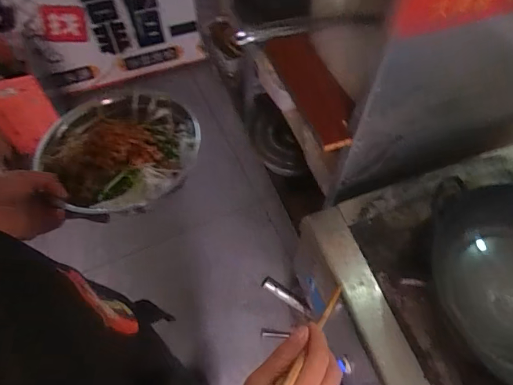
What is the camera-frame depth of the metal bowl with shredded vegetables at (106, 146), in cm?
51.5
